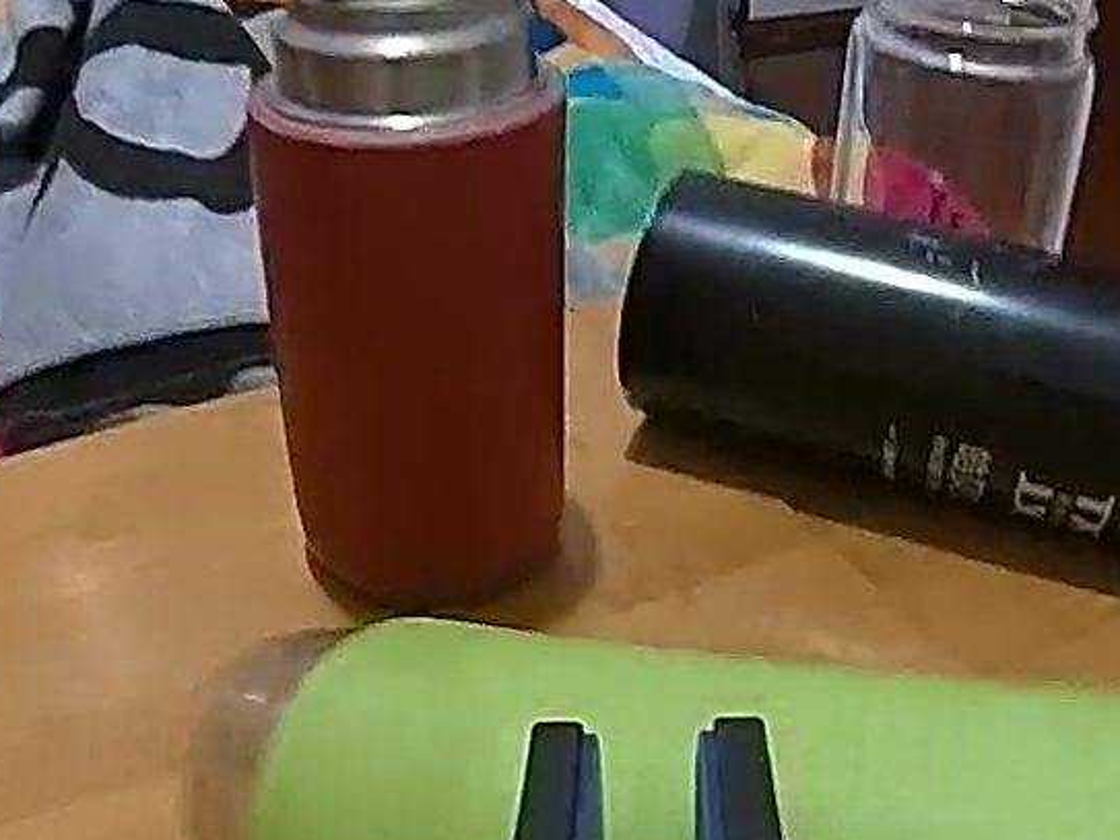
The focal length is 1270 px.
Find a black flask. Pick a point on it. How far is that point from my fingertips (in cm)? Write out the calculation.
Where the fingertips would meet: at (664, 773), depth ≈ 13.1 cm
Black flask: at (1038, 391), depth ≈ 27.4 cm
Forward = object depth − fingertip depth = 27.4 − 13.1 = 14.3 cm
Right of the fingertips ≈ 8.3 cm
Down from the fingertips ≈ -4.6 cm
Total distance = √(forward² + right² + down²) = √(14.3² + 8.3² + (-4.6)²) = 17.2 cm
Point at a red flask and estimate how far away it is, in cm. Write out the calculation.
Pixel: (417, 329)
Opposite edges: (262, 275), (566, 275)
Span in pixels = 566 − 262 = 304 px
Real span ≈ 5.8 cm
Distance = focal length × real span / span in pixels = 1270 × 5.8 / 304 = 24.2 cm
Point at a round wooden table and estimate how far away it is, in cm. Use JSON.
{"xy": [5, 597], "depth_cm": 26.4}
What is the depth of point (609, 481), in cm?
31.2
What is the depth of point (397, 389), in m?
0.237
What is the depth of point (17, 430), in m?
0.403
